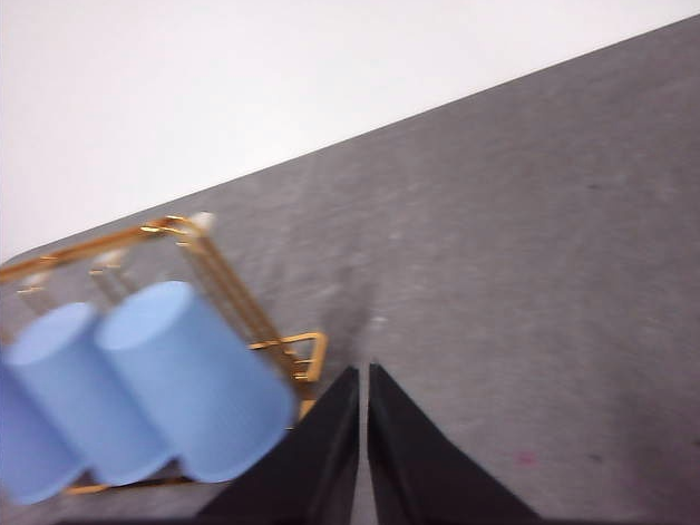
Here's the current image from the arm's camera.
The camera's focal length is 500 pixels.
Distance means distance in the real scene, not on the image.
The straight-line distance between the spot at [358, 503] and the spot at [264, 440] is 6.9 centimetres.
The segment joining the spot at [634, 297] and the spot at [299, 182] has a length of 46.9 centimetres.
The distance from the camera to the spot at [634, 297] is 33.2 centimetres.
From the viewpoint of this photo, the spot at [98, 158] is 82.8 centimetres away.
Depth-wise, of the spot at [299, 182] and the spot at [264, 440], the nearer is the spot at [264, 440].
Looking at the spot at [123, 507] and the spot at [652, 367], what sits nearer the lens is the spot at [652, 367].
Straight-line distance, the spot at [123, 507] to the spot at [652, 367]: 38.0 centimetres.
